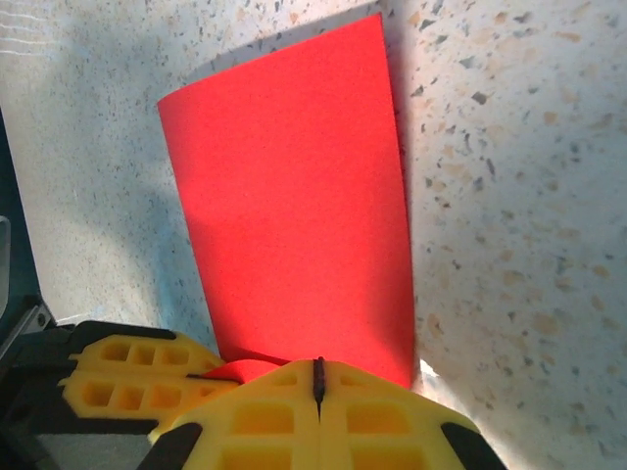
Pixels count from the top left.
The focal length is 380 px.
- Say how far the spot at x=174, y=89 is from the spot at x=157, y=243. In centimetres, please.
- ~8 cm
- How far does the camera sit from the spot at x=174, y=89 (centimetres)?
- ~16 cm
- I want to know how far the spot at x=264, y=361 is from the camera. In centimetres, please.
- ~14 cm
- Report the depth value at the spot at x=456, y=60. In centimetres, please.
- ~8 cm
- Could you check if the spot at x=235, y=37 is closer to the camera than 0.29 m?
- yes
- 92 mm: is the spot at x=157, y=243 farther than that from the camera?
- yes
